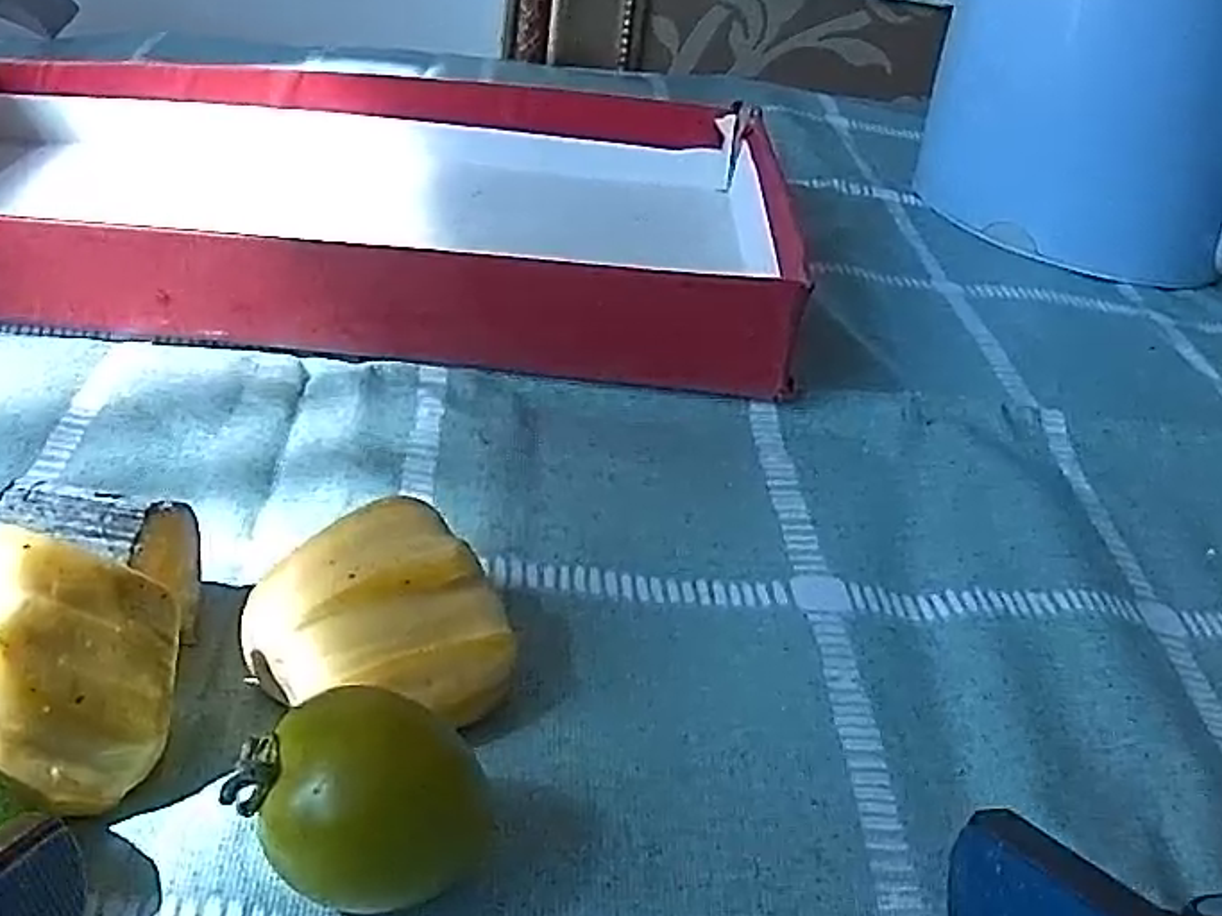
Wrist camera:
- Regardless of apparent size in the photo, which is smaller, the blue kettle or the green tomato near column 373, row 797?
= green tomato
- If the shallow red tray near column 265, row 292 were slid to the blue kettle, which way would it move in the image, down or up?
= up
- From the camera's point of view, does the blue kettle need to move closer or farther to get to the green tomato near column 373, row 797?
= closer
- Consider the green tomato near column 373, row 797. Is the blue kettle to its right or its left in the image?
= right
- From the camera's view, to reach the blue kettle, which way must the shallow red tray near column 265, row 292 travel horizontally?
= right
